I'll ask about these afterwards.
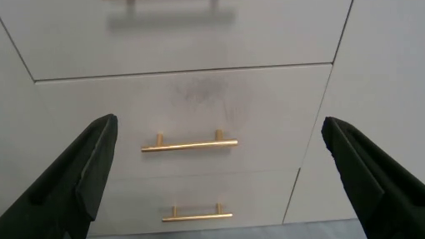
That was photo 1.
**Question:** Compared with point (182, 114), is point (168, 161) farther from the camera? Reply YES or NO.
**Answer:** YES

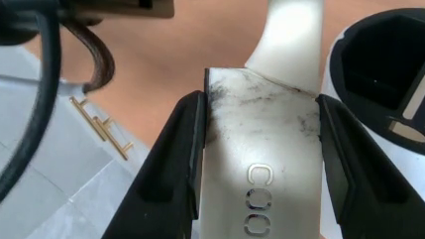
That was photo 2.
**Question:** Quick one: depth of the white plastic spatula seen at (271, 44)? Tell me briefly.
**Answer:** It's about 127 mm away.

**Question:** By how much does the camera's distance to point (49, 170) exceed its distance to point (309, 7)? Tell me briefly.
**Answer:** Roughly 1126 mm farther from the camera.

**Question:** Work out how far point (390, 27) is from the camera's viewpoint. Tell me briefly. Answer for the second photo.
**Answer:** Roughly 246 mm.

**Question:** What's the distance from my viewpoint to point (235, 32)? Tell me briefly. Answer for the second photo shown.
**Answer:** It's about 609 mm away.

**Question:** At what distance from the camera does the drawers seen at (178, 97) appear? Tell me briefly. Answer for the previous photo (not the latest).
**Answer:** About 424 mm.

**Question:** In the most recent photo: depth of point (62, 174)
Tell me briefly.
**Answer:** 1306 mm or so.

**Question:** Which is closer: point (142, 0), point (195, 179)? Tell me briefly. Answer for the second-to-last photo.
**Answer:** Going with point (142, 0).

